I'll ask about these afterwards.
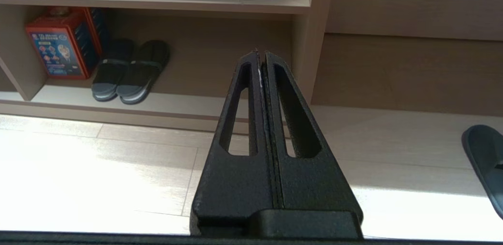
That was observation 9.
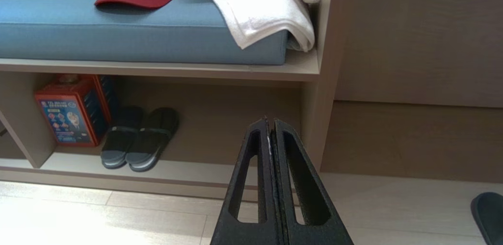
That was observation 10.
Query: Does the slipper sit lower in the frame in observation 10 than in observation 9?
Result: yes
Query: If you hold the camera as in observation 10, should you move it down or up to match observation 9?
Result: down
